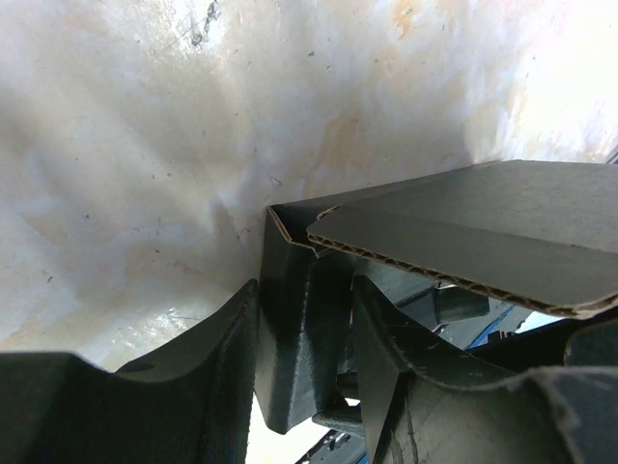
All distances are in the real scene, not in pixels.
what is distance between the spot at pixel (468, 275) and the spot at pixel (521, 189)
About 8.7 cm.
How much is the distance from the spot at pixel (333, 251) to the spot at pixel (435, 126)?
About 8.4 cm.
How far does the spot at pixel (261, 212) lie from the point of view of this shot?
About 13.8 cm.
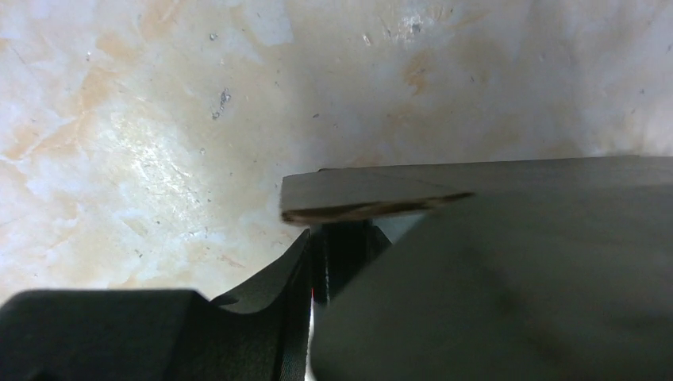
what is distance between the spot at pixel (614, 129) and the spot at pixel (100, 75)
About 21.0 cm.
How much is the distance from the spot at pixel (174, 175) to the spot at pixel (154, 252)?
About 3.7 cm.
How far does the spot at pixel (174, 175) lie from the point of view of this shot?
About 13.1 cm.
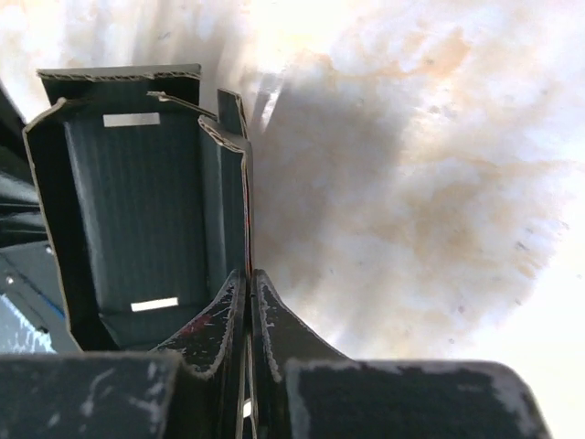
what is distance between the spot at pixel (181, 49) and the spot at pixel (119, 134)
About 7.8 cm.
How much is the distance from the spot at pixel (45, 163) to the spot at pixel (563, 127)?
About 23.2 cm.
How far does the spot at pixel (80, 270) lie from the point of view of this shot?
About 21.6 cm.
